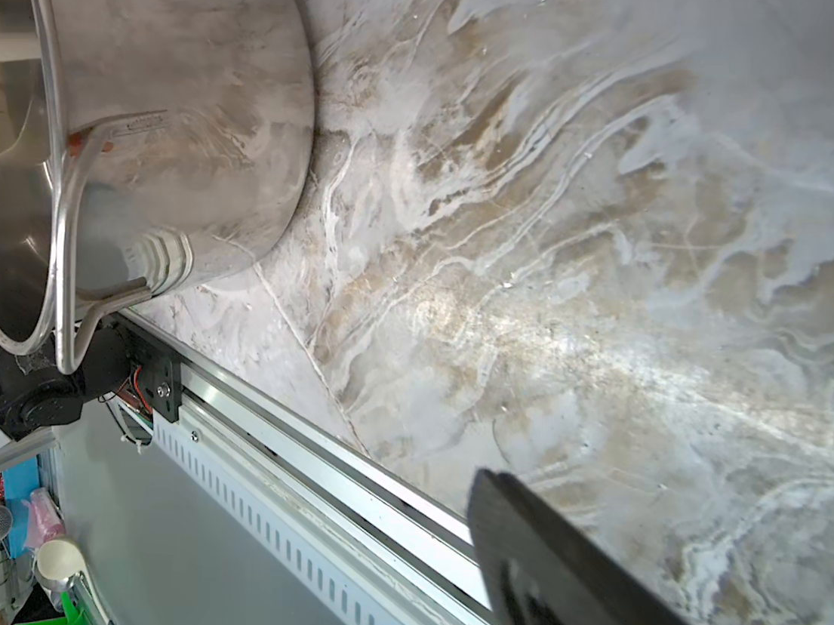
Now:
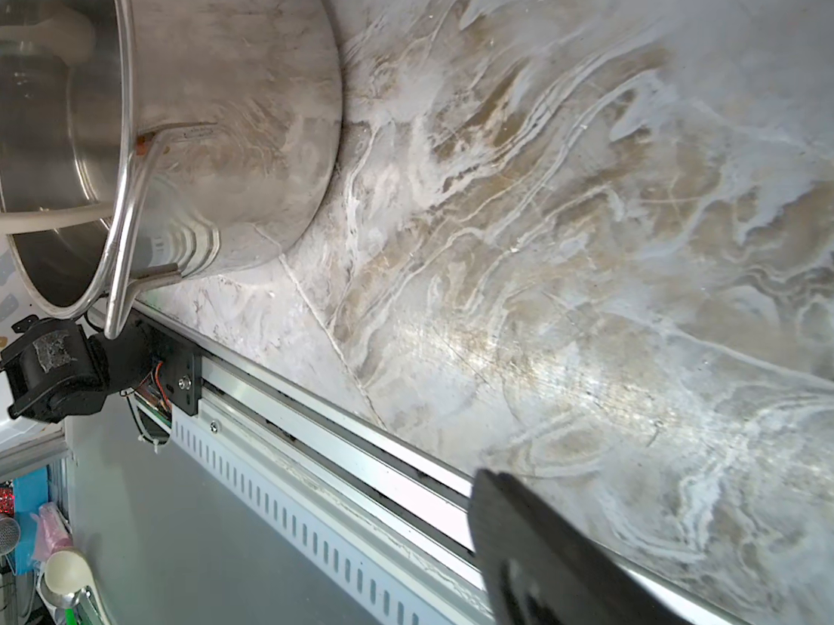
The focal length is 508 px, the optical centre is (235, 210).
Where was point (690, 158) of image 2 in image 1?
[711, 201]
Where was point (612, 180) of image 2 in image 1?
[619, 217]
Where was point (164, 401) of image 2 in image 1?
[144, 404]
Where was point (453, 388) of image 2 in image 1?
[439, 423]
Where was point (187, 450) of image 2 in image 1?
[170, 454]
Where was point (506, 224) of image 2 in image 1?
[499, 256]
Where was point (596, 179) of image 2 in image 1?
[601, 215]
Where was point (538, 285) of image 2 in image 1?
[533, 326]
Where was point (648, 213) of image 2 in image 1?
[660, 259]
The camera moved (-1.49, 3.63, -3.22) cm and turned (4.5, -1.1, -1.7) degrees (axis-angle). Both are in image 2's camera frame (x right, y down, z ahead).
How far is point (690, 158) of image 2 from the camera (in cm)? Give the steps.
Same point in image 1: (711, 201)
Lens distortion: small
Corrected for the turn = (711, 201) rotated by (-4.5, 1.1, 1.7) degrees = (731, 256)
Shift in y = 256 − 158 = 98 px
Pixels from centre = 256 − 210 = 46 px
Depth = (focal length × move down − pixels from centre × move ahead) ÷ shift = (508 × 3.63 − 46 × (-3.22)) ÷ 98 = (1844.04 − (-148.12)) ÷ 98 = 1992.16 ÷ 98 = 20.3 cm
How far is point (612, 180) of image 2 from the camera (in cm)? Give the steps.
Same point in image 1: (619, 217)
Lens distortion: small
Corrected for the turn = (619, 217) rotated by (-4.5, 1.1, 1.7) degrees = (636, 269)
Shift in y = 269 − 180 = 89 px
Pixels from centre = 269 − 210 = 59 px
Depth = (focal length × move down − pixels from centre × move ahead) ÷ shift = (508 × 3.63 − 59 × (-3.22)) ÷ 89 = (1844.04 − (-189.98)) ÷ 89 = 2034.02 ÷ 89 = 22.9 cm
